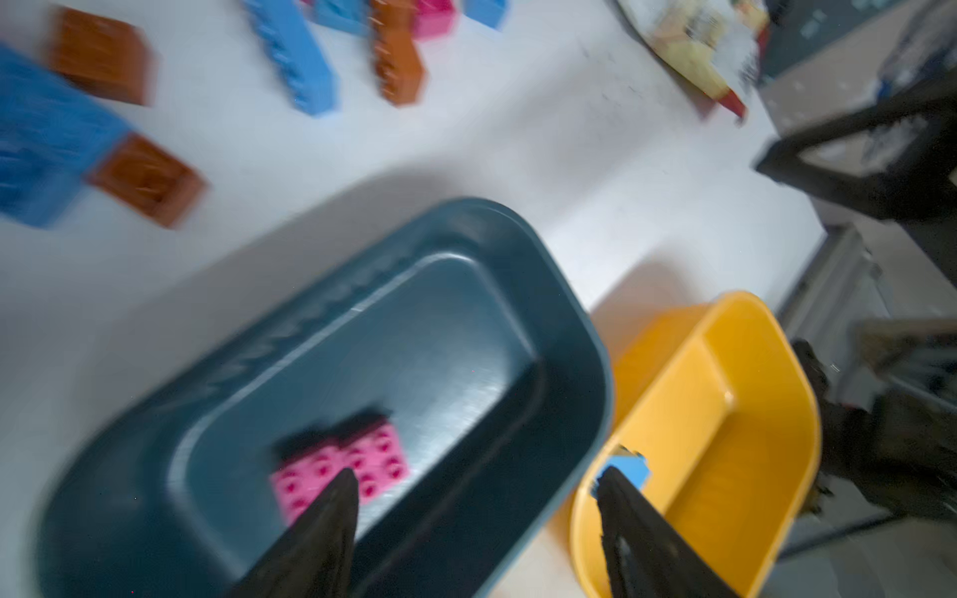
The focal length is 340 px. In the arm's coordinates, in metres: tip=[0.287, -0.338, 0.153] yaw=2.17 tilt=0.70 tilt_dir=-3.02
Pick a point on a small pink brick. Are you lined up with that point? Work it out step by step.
Small pink brick: at (423, 32)
Where the gripper would land, going straight down: (399, 405)
Gap right in the image ≈ 0.008 m
Gap up in the image ≈ 0.246 m
Image right, in the arm's axes = (cos(yaw), sin(yaw)) = (cos(2.17), sin(2.17)) = (-0.564, 0.826)
Image up, in the arm's axes = (-sin(yaw), cos(yaw)) = (-0.826, -0.564)
Move = gap right × image right + gap up × image up = 0.008 × (-0.564, 0.826) + 0.246 × (-0.826, -0.564) = (-0.208, -0.132) m
New position = tip + move = (0.287, -0.338) + (-0.208, -0.132) = (0.079, -0.470) m
Distance to move = √((-0.208)² + (-0.132)²) = 0.246 m
Lined up (within 0.02 m)? 0.246 ≥ 0.02, so no
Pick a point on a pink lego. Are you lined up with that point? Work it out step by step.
Pink lego: at (374, 455)
Where the gripper would land, going straight down: (399, 405)
Gap right in the image ≈ -0.017 m
Gap up in the image ≈ -0.021 m
Image right, in the arm's axes = (cos(yaw), sin(yaw)) = (cos(2.17), sin(2.17)) = (-0.564, 0.826)
Image up, in the arm's axes = (-sin(yaw), cos(yaw)) = (-0.826, -0.564)
Move = gap right × image right + gap up × image up = -0.017 × (-0.564, 0.826) + (-0.021) × (-0.826, -0.564) = (0.027, -0.002) m
New position = tip + move = (0.287, -0.338) + (0.027, -0.002) = (0.314, -0.340) m
Distance to move = √(0.027² + (-0.002)²) = 0.027 m
Lined up (within 0.02 m)? 0.027 ≥ 0.02, so no
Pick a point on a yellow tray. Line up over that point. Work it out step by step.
Yellow tray: at (716, 405)
Where the gripper would land, going straight down: (399, 405)
Gap right in the image ≈ 0.305 m
Gap up in the image ≈ -0.021 m
Image right, in the arm's axes = (cos(yaw), sin(yaw)) = (cos(2.17), sin(2.17)) = (-0.564, 0.826)
Image up, in the arm's axes = (-sin(yaw), cos(yaw)) = (-0.826, -0.564)
Move = gap right × image right + gap up × image up = 0.305 × (-0.564, 0.826) + (-0.021) × (-0.826, -0.564) = (-0.155, 0.264) m
New position = tip + move = (0.287, -0.338) + (-0.155, 0.264) = (0.132, -0.074) m
Distance to move = √((-0.155)² + 0.264²) = 0.306 m
Lined up already (within 0.02 m)? 0.306 ≥ 0.02, so no
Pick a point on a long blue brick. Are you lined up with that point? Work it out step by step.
Long blue brick: at (277, 19)
Where the gripper would land, going straight down: (399, 405)
Gap right in the image ≈ -0.079 m
Gap up in the image ≈ 0.208 m
Image right, in the arm's axes = (cos(yaw), sin(yaw)) = (cos(2.17), sin(2.17)) = (-0.564, 0.826)
Image up, in the arm's axes = (-sin(yaw), cos(yaw)) = (-0.826, -0.564)
Move = gap right × image right + gap up × image up = -0.079 × (-0.564, 0.826) + 0.208 × (-0.826, -0.564) = (-0.127, -0.183) m
New position = tip + move = (0.287, -0.338) + (-0.127, -0.183) = (0.160, -0.521) m
Distance to move = √((-0.127)² + (-0.183)²) = 0.223 m
Lined up (within 0.02 m)? 0.223 ≥ 0.02, so no
